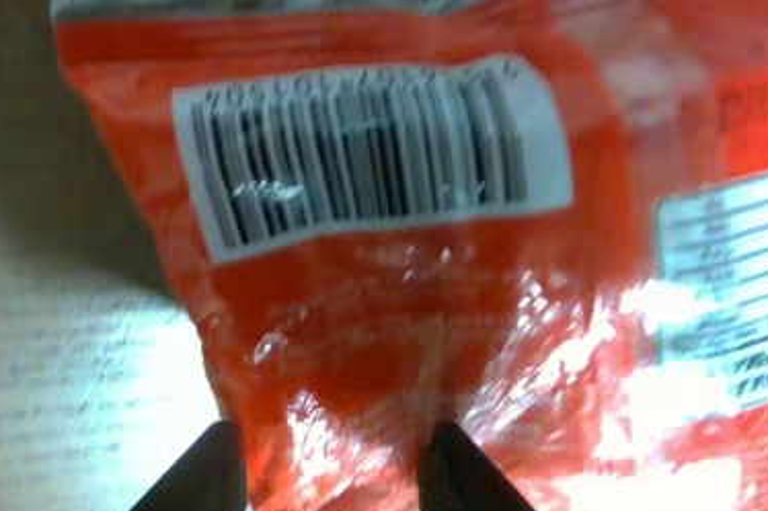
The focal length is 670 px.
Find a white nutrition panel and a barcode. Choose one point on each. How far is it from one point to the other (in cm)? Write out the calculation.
White nutrition panel: pixel (750, 271), depth: about 8.8 cm
Barcode: pixel (370, 156), depth: about 7.7 cm
Offset in the image plane: about 5.3 cm
Depth offset = 8.8 - 7.7 = 1.1 cm
Distance = sqrt(offset in the image plane^2 + depth offset^2) = sqrt(5.3^2 + 1.1^2) = 5.4 cm
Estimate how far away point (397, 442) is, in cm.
8.7
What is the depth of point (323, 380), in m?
0.08
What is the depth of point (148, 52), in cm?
8.1
